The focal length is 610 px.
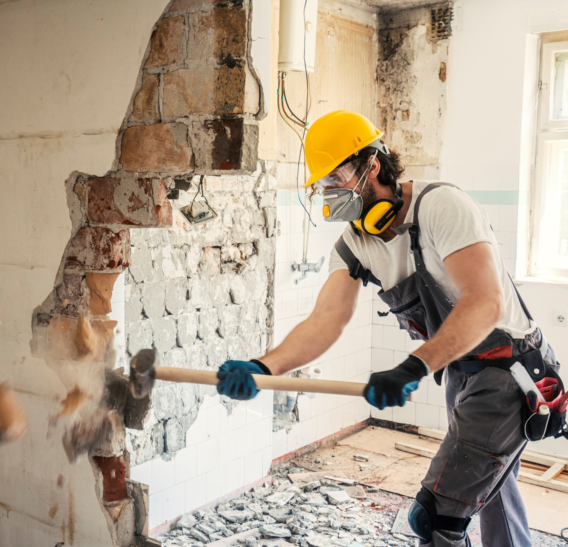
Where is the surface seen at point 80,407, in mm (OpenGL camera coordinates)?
(-674, -444, -2027)

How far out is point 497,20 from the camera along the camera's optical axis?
13.9ft

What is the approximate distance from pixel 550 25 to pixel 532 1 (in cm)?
21

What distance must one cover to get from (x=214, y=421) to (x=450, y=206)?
199 centimetres

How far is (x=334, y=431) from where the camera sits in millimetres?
4633

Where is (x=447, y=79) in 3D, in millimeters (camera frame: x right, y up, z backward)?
(1207, 1432, -4523)

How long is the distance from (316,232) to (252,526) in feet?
6.37

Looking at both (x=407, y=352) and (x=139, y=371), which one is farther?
(x=407, y=352)

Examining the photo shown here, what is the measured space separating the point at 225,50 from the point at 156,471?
7.15 ft

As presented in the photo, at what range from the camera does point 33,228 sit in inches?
82.4

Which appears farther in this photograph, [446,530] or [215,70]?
[446,530]

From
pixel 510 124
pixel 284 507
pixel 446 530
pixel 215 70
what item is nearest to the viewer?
pixel 215 70

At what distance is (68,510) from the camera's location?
2.11 metres

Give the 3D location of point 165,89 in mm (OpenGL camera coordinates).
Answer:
(-354, 550, -1826)

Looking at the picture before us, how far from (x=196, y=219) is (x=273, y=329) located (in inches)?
37.6

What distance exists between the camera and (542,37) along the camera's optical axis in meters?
4.23

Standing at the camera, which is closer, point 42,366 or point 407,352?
point 42,366

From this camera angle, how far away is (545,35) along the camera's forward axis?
13.8ft

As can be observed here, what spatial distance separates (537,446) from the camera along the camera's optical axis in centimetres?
424

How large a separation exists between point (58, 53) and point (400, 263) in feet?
4.51

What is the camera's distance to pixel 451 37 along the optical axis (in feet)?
14.6

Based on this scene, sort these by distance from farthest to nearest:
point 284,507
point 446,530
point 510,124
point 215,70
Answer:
point 510,124 > point 284,507 > point 446,530 > point 215,70

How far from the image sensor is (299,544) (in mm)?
3123
